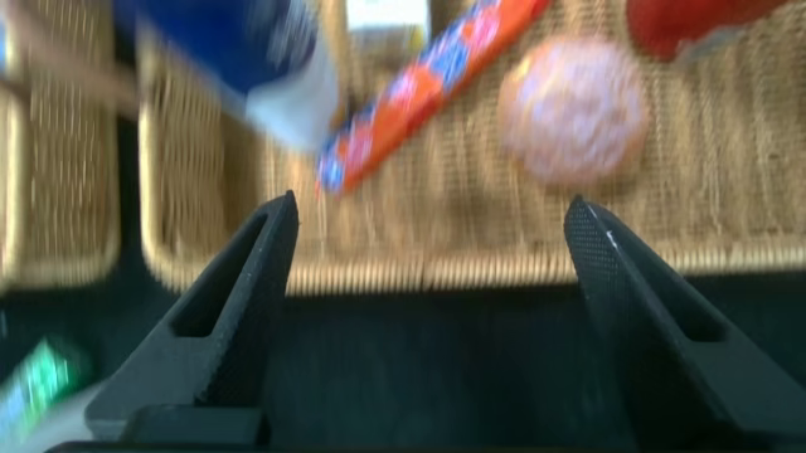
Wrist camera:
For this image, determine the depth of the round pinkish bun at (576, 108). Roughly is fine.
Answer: About 7 inches.
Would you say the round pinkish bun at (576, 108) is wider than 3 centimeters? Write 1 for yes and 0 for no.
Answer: 1
